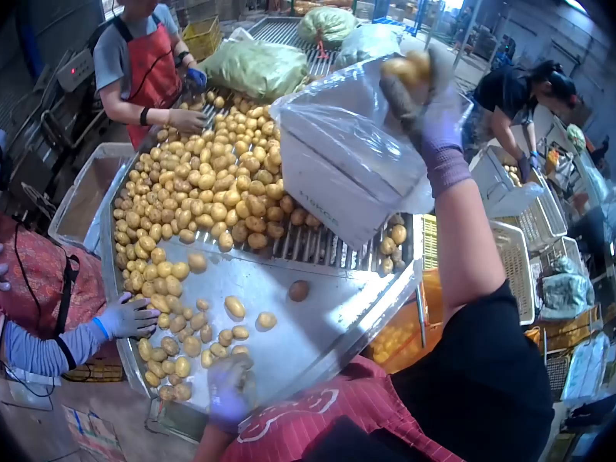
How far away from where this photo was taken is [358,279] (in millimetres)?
587

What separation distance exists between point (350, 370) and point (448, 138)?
0.48 m

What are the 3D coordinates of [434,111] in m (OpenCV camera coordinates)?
(0.140, -0.130, 0.209)

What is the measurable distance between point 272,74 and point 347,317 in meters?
0.82

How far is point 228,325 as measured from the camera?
1.718ft

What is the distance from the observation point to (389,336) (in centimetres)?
98.2

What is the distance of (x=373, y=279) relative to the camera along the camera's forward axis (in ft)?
1.93

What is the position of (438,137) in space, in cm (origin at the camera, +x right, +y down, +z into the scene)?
(14.0, -9.9, 21.3)

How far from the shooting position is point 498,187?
0.86 m

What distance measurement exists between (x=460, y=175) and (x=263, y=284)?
1.599ft

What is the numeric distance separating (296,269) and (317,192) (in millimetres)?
213

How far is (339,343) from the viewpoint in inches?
18.71

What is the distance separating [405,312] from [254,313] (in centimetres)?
84.8

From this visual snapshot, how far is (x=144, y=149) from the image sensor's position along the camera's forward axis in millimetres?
751

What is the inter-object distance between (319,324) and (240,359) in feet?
0.72

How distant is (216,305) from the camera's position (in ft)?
1.77

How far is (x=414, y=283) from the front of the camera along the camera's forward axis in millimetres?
547

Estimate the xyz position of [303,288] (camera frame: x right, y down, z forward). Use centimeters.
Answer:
(-1.1, 13.2, 53.3)
